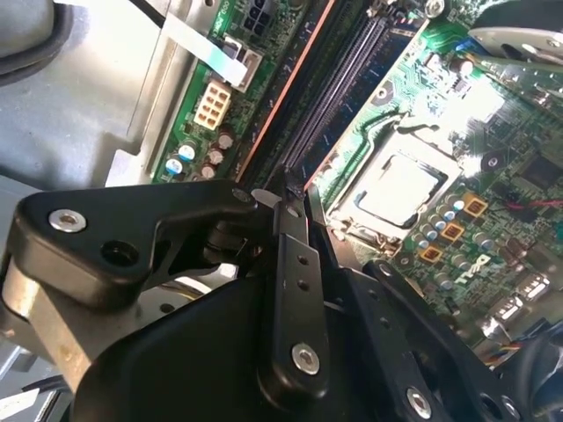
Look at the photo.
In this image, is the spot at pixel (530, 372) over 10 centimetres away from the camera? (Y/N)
Y.

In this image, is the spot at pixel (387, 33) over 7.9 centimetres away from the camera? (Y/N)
Y.

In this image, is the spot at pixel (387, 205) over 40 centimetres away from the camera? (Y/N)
N.

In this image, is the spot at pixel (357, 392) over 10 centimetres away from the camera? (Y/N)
N.

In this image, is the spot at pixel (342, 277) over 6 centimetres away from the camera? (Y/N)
Y.

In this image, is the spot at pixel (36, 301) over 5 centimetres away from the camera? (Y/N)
Y.

